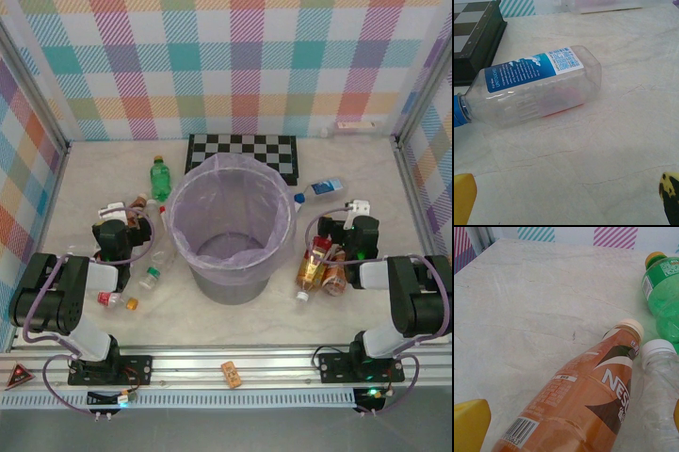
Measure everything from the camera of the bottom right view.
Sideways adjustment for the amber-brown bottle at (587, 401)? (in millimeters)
Right by 3 mm.
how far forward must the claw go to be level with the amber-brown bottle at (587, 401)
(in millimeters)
10 mm.
